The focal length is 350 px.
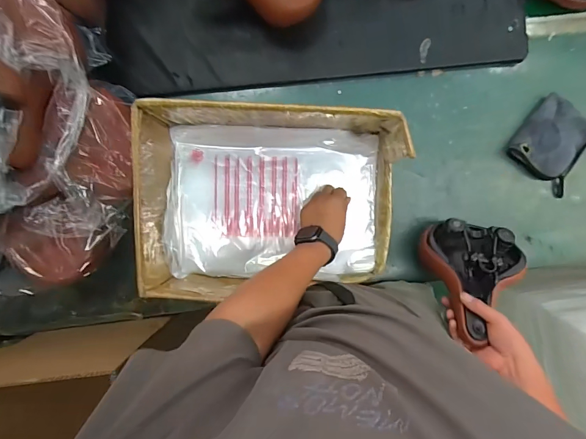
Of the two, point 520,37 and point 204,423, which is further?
point 520,37

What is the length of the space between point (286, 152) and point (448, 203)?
0.37 m

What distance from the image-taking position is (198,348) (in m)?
0.34

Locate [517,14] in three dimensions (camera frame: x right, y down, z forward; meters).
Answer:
(0.464, -0.423, 0.710)

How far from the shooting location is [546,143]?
2.356ft

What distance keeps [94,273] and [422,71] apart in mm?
770

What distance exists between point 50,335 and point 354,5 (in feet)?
3.10

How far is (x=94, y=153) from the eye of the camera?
558 millimetres

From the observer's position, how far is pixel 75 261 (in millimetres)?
613

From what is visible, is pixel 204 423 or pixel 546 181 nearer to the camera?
pixel 204 423

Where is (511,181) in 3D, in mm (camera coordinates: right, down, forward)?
(473, -82, 743)

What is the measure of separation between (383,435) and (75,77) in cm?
60.2

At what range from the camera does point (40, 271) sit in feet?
2.00

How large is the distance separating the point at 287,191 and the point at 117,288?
411 mm

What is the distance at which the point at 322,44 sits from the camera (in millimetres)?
710

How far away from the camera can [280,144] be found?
69.7cm

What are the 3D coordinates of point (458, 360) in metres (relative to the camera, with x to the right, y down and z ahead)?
(0.140, 0.119, 0.292)

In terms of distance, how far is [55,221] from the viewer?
607 millimetres

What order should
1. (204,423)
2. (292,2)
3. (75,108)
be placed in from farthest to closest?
1. (292,2)
2. (75,108)
3. (204,423)

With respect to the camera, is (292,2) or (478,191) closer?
(292,2)

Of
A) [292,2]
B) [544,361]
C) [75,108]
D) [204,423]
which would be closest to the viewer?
[204,423]

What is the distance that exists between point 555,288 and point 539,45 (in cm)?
71.8

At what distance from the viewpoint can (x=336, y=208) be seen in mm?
624
